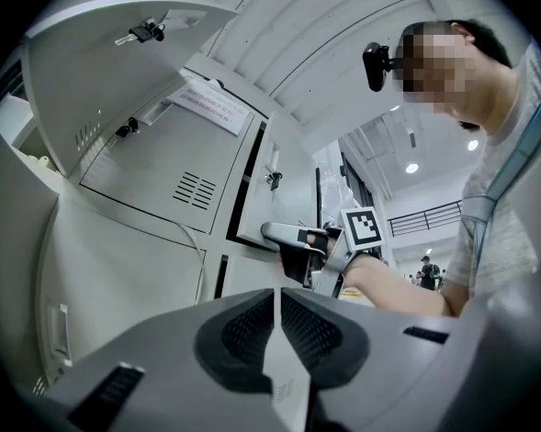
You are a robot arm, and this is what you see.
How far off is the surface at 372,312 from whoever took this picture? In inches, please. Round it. About 2 in.
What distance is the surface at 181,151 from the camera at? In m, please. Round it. About 0.25 m.
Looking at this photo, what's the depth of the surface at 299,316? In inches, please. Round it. About 3 in.
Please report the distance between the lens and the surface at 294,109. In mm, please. About 1273 mm.
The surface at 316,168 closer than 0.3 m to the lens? No.
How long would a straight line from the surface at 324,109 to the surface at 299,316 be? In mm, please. About 1708 mm.
